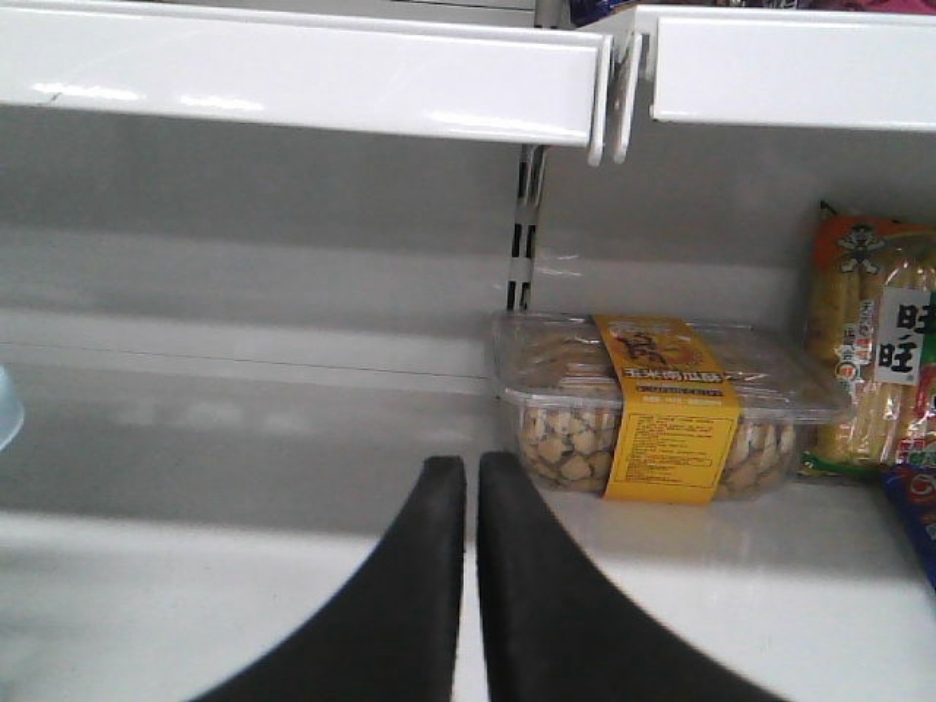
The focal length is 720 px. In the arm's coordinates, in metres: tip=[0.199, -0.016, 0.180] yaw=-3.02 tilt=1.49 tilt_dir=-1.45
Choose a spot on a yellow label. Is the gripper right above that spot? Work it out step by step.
Yellow label: pixel (658, 402)
Spot straight below the gripper: (467, 507)
Error right in the image: about 0.132 m
Error up in the image: about 0.293 m
Image right, in the arm's axes = (cos(yaw), sin(yaw)) = (cos(-3.02), sin(-3.02)) = (-0.993, -0.121)
Image up, in the arm's axes = (-sin(yaw), cos(yaw)) = (0.121, -0.993)
Move = error right * image right + error up * image up = 0.132 * (-0.993, -0.121) + 0.293 * (0.121, -0.993) = (-0.096, -0.307) m
Target = tip + move = (0.199, -0.016) + (-0.096, -0.307) = (0.103, -0.323) m
Distance to move = sqrt((-0.096)^2 + (-0.307)^2) = 0.322 m
Lined up (within 0.02 m)? 0.322 >= 0.02, so no
